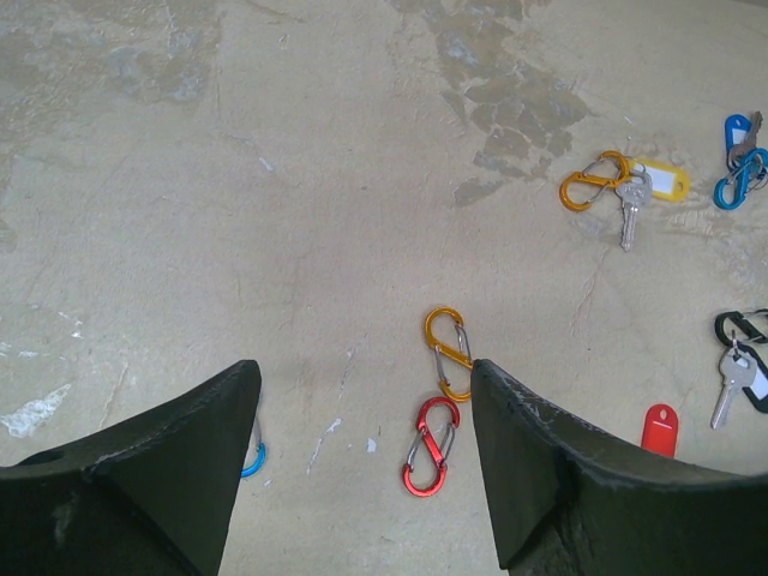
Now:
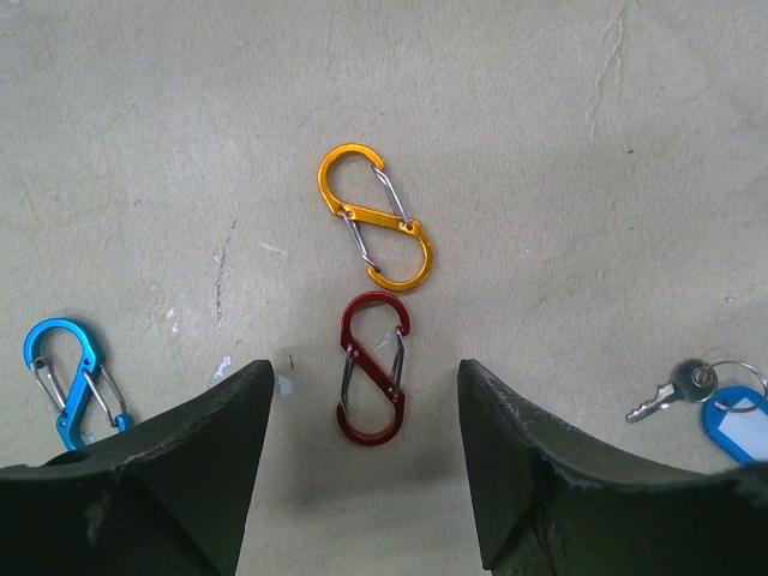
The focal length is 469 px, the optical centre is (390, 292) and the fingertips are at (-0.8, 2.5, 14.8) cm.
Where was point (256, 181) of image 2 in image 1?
[385, 313]
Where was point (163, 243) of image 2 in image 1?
[318, 335]
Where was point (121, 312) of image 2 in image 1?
[277, 373]
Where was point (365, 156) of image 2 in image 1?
[451, 315]
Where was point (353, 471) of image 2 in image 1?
[403, 513]
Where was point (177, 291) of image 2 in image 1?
[318, 368]
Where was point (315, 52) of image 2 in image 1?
[436, 248]
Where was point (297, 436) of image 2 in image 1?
[370, 483]
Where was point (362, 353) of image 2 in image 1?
[428, 433]
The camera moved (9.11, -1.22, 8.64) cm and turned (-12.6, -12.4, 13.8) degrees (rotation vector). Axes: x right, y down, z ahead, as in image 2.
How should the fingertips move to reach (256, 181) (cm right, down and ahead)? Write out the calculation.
Match in image 1: (385, 313)
Lens distortion: small
Corrected for the turn = (385, 313) rotated by (12.6, 12.4, -13.8) degrees = (481, 197)
Shift in x = 481 - 256 = 225 px
Pixels from centre = 481 - 390 = 91 px
Depth = (focal length · move right - pixels from centre · move ahead) / shift = (469 · 9.11 - 91 · 8.64) / 225 = (4272.59 - 786.24) / 225 = 3486.35 / 225 = 15.5 cm
Right of the camera = (x - centre x) · depth / focal length = (256 - 390) · 15.5 / 469 = -4.4 cm
Down from the camera = (y - centre y) · depth / focal length = (181 - 292) · 15.5 / 469 = -3.7 cm
Offset = (right, down, depth) - fingertips = (-4.4, -3.7, 15.5) - (-0.8, 2.5, 14.8) = (-3.6, -6.2, 0.7) cm
Between the fingers? no
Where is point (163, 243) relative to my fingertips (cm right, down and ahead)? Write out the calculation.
Match in image 1: (318, 335)
Lens distortion: small
Corrected for the turn = (318, 335) rotated by (12.6, 12.4, -13.8) degrees = (419, 236)
Shift in x = 419 - 163 = 256 px
Pixels from centre = 419 - 390 = 29 px
Depth = (focal length · move right - pixels from centre · move ahead) / shift = (469 · 9.11 - 29 · 8.64) / 256 = (4272.59 - 250.56) / 256 = 4022.03 / 256 = 15.7 cm
Right of the camera = (x - centre x) · depth / focal length = (163 - 390) · 15.7 / 469 = -7.6 cm
Down from the camera = (y - centre y) · depth / focal length = (243 - 292) · 15.7 / 469 = -1.6 cm
Offset = (right, down, depth) - fingertips = (-7.6, -1.6, 15.7) - (-0.8, 2.5, 14.8) = (-6.8, -4.1, 0.9) cm
Between the fingers? no
